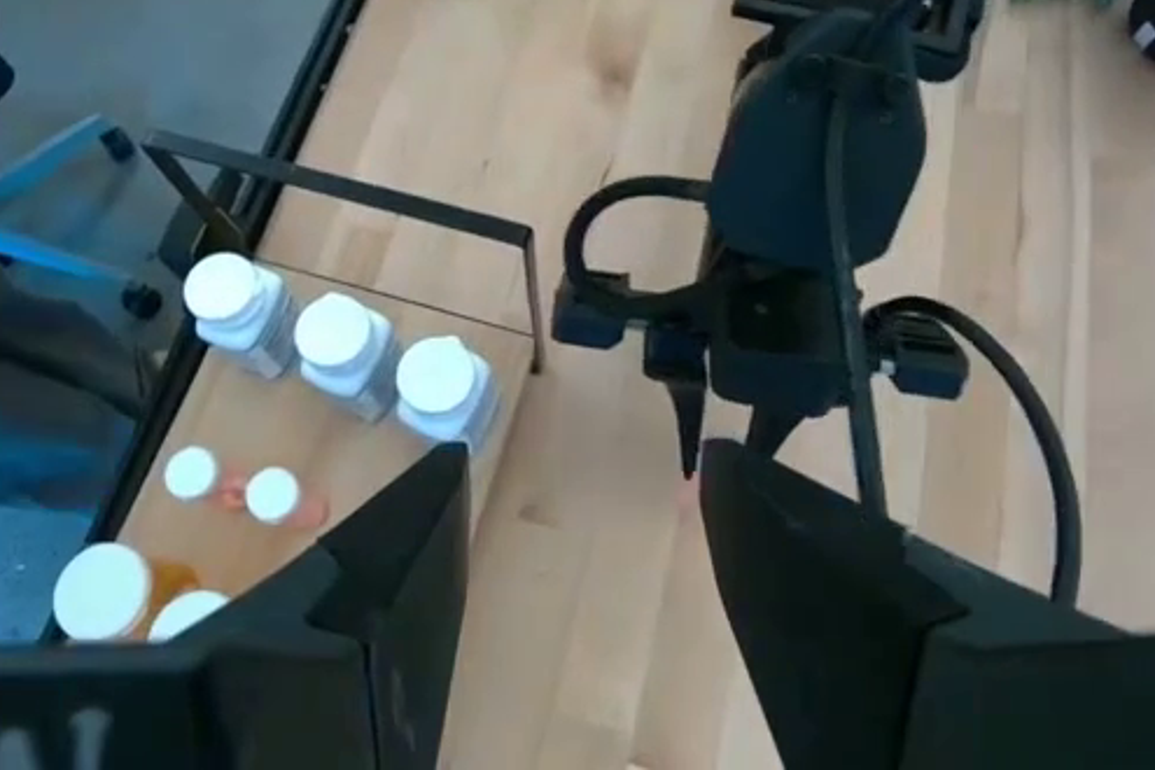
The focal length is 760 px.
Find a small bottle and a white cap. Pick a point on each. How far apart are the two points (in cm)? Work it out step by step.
Small bottle: at (236, 295), depth ≈ 40.0 cm
White cap: at (101, 591), depth ≈ 36.7 cm
Gap across the image ≈ 15.6 cm
Depth gap = 40.0 − 36.7 = 3.3 cm
Distance = √(gap across the image² + depth gap²) = √(15.6² + 3.3²) = 15.9 cm
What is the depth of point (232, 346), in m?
0.42
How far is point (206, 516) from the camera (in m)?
0.44
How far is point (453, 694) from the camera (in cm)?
44.1
